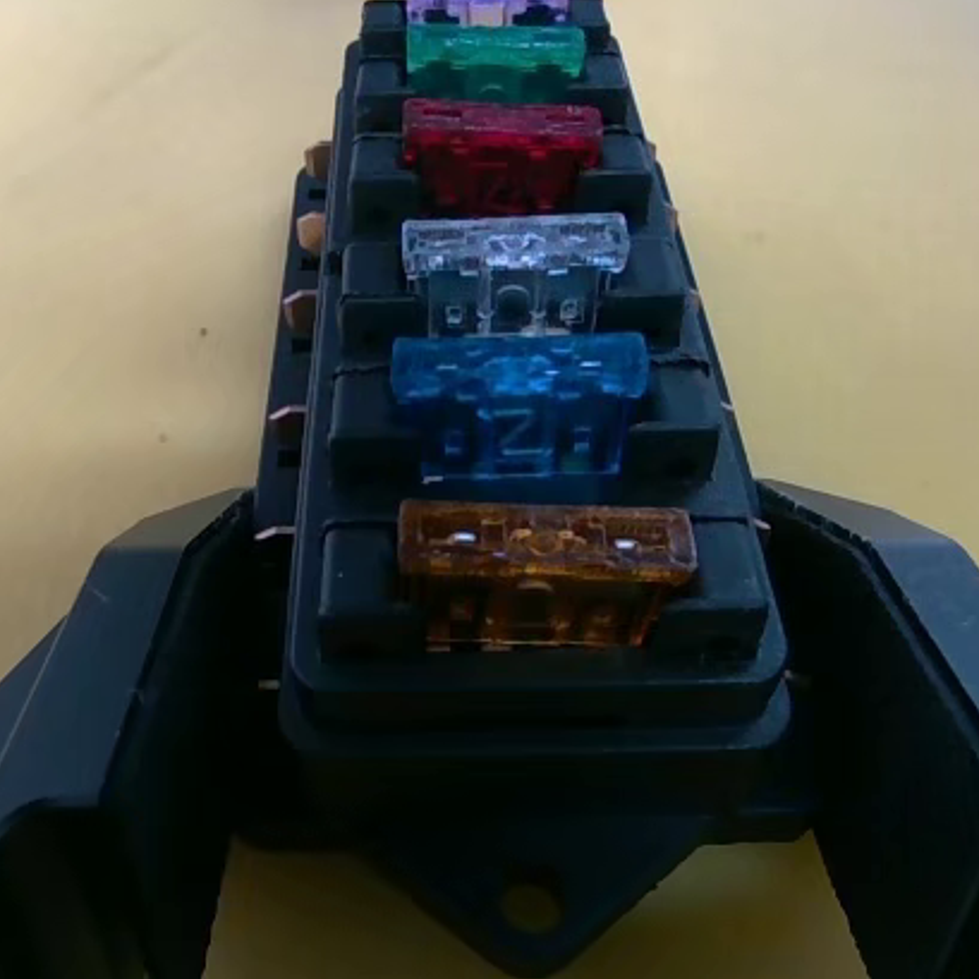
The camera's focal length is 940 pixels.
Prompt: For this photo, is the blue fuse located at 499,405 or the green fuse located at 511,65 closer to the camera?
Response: The blue fuse

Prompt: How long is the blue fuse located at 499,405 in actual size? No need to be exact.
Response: 2 centimeters

